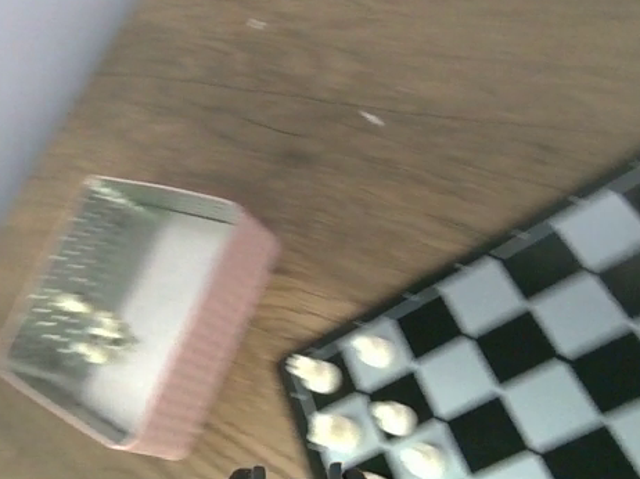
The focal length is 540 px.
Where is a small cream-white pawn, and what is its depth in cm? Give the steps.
Position in the image: (334, 431)
Edge pixels: (330, 449), (339, 415)
Size in the image = √((339 - 330)² + (449 - 415)²) = 35 px
Actual size ≈ 1.9 cm
Distance = focal length · actual size / size in the image = 540 · 1.9 / 35 = 29.3 cm
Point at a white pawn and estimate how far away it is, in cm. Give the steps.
Position in the image: (395, 417)
Edge pixels: (374, 418), (416, 418)
Size in the image = 416 - 374 = 42 px
Actual size ≈ 2.1 cm
Distance = focal length · actual size / size in the image = 540 · 2.1 / 42 = 27.0 cm
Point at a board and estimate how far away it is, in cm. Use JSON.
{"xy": [561, 362], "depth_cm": 25.1}
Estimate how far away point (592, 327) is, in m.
0.249
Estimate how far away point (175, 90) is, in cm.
51.0
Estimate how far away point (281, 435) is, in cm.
32.9
